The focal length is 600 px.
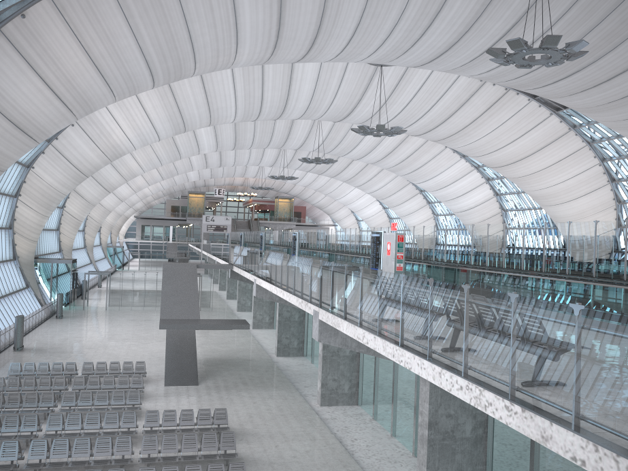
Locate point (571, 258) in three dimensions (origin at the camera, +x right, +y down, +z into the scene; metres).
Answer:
(6.29, 0.56, 14.66)

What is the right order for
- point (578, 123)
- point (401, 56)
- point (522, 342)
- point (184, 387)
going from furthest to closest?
point (578, 123)
point (401, 56)
point (184, 387)
point (522, 342)

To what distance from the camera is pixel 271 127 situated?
63162 mm

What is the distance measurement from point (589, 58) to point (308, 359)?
22.1 m

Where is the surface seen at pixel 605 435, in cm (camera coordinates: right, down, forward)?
(224, 154, 462)

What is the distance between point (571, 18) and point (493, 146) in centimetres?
2328

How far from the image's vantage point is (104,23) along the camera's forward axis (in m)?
24.4

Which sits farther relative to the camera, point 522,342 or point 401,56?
point 401,56

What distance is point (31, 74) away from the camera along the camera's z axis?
24.7m

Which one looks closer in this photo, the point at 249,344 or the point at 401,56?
the point at 401,56

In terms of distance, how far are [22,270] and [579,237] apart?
4075 cm

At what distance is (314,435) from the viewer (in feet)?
65.5

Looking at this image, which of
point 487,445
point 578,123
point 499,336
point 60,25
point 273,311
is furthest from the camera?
point 578,123

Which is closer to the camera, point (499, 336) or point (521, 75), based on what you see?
point (499, 336)

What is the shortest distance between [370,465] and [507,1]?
864 inches

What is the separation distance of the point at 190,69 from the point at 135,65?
3.50 meters

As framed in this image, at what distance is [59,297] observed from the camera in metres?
44.1

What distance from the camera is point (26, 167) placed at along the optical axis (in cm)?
4099

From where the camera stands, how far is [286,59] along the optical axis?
32852mm

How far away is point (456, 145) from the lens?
54.8 m

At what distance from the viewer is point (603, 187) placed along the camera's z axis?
51.8 metres

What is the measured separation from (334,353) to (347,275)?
13153 millimetres

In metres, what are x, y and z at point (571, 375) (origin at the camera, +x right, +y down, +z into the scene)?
(2.16, 1.17, 5.03)
